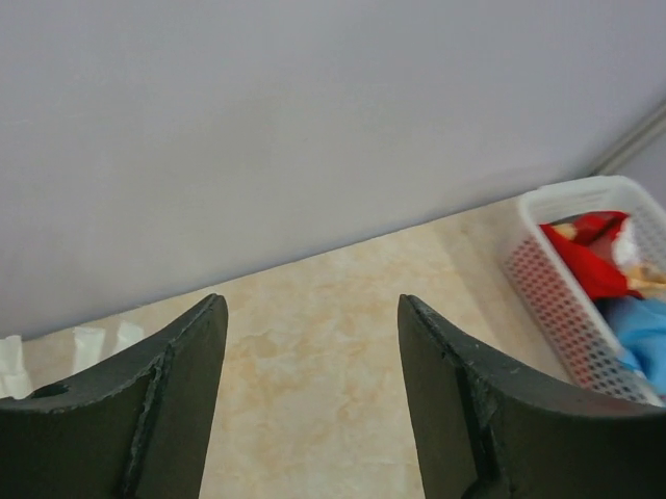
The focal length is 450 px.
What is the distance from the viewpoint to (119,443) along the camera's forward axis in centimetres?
6.8

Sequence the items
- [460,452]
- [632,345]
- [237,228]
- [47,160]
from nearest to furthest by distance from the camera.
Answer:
[460,452]
[47,160]
[237,228]
[632,345]

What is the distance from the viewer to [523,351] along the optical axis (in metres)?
0.57

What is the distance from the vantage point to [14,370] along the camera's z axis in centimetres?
20.2

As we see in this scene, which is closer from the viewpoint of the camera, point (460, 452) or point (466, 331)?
point (460, 452)

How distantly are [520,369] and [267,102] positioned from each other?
262mm

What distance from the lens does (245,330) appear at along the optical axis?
459 millimetres

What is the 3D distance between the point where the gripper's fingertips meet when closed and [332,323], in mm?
355

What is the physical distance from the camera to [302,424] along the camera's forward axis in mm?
429

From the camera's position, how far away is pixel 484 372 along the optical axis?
8.6 cm

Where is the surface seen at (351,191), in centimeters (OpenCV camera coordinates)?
(1.8, -6.1, 47.4)

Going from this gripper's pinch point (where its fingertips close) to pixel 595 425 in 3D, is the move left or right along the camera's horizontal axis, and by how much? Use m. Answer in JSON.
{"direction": "right", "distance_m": 0.034}

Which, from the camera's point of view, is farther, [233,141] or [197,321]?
[233,141]

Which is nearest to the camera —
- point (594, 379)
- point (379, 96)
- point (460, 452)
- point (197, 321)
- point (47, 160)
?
point (460, 452)

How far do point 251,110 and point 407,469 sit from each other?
1.187 ft

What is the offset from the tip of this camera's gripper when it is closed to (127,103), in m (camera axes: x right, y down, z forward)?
(-0.111, -0.103, 0.102)

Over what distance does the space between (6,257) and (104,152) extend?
0.374 ft

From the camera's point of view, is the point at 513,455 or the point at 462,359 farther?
the point at 462,359

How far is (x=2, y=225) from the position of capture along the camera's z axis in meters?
0.28

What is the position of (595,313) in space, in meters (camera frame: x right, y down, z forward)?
(0.281, 0.069, 0.493)

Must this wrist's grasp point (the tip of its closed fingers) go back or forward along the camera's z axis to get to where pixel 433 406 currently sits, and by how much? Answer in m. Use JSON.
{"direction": "back", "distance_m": 0.040}

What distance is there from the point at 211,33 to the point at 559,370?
54.9 centimetres

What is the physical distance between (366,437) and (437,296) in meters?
0.20

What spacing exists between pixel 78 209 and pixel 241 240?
0.17 meters

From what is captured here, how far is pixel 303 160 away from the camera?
0.39 meters

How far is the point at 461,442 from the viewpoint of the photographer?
0.290 feet

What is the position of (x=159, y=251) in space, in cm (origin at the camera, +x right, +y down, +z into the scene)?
(-15.3, 0.1, 38.9)
